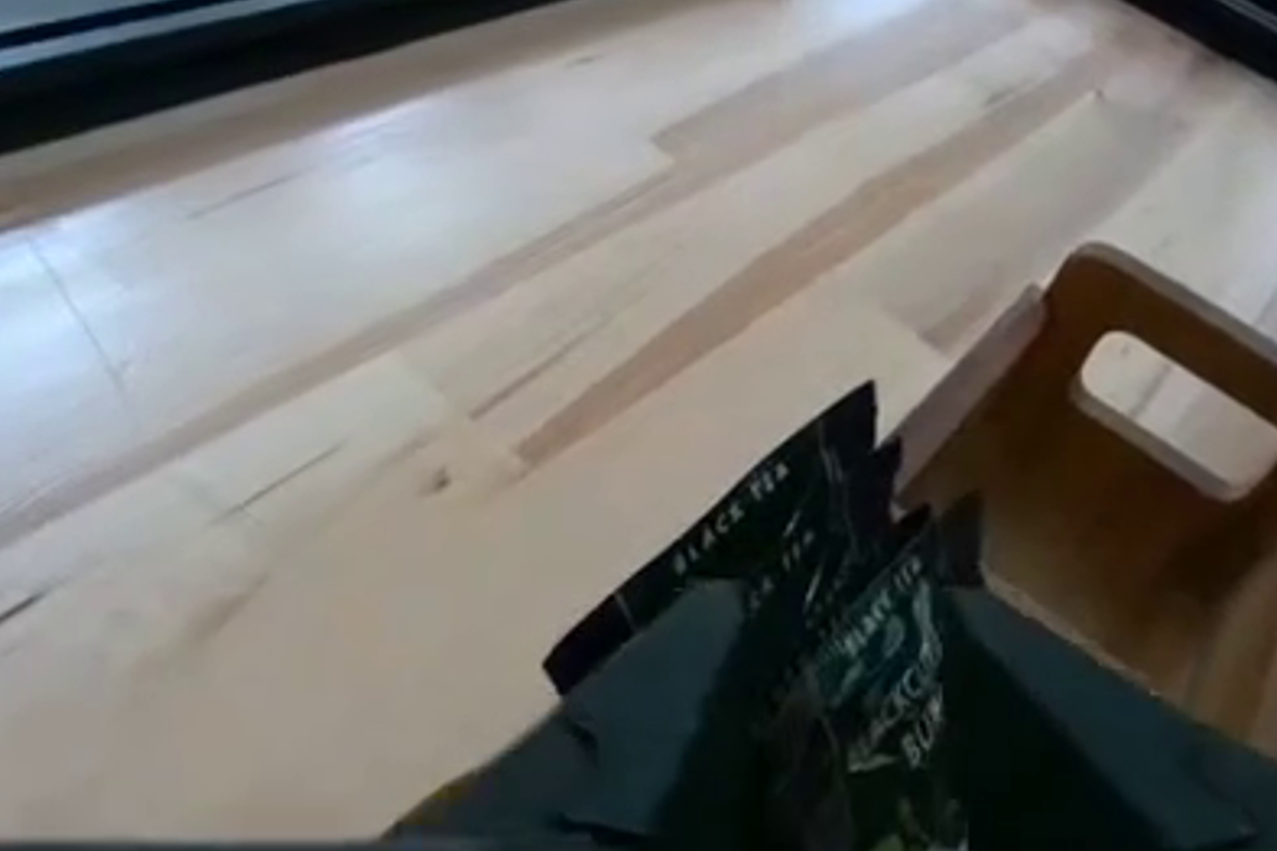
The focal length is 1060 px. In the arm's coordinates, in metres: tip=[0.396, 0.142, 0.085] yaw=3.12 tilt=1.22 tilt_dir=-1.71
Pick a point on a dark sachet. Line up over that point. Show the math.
Dark sachet: at (810, 596)
Going straight down, the gripper lands at: (831, 700)
Offset right in the image ≈ -0.003 m
Offset up in the image ≈ 0.010 m
Image right, in the arm's axes = (cos(yaw), sin(yaw)) = (cos(3.12), sin(3.12)) = (-1.000, 0.022)
Image up, in the arm's axes = (-sin(yaw), cos(yaw)) = (-0.022, -1.000)
Move = offset right * image right + offset up * image up = -0.003 * (-1.000, 0.022) + 0.010 * (-0.022, -1.000) = (0.003, -0.010) m
Target = tip + move = (0.396, 0.142) + (0.003, -0.010) = (0.399, 0.132) m
Distance to move = sqrt(0.003^2 + (-0.010)^2) = 0.010 m
Lined up already (within 0.02 m)? 0.010 < 0.02, so yes
